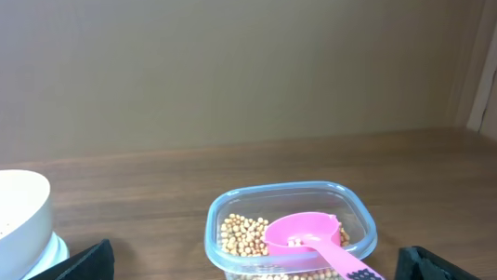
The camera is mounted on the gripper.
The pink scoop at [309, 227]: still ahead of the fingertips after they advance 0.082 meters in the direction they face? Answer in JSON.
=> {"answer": true}
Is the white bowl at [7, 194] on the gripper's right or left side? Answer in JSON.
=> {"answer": "left"}
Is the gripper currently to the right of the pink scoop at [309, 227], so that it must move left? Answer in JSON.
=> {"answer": false}
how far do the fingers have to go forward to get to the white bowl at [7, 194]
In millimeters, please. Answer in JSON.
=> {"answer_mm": 217}
